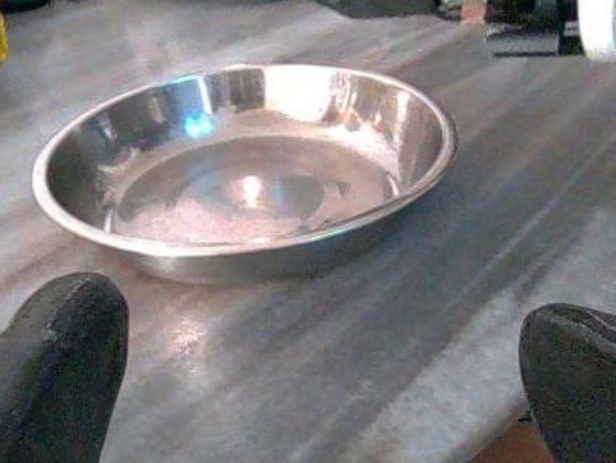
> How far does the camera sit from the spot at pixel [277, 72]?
Approx. 29.0 cm
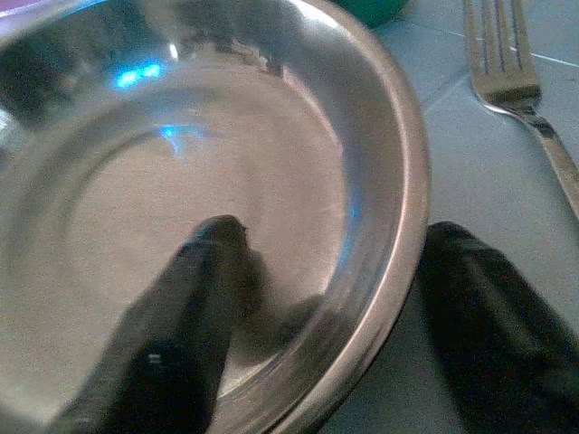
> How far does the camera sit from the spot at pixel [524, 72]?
Approx. 13.2 cm
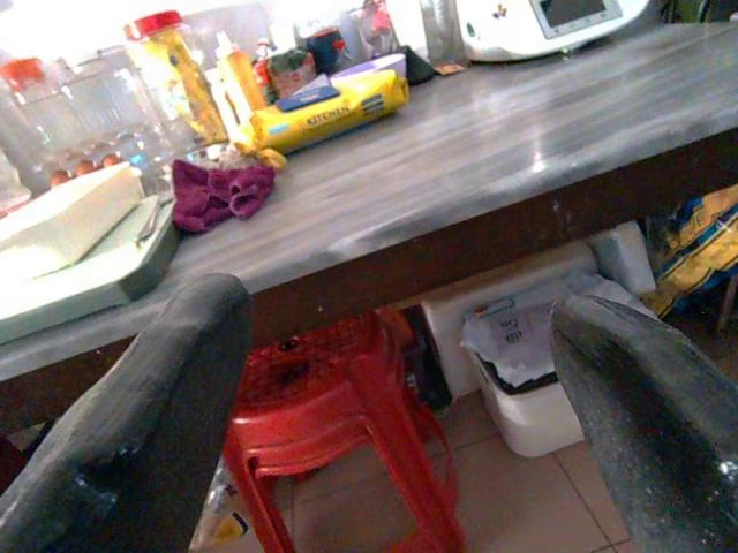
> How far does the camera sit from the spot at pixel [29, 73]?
Approx. 84.0 cm
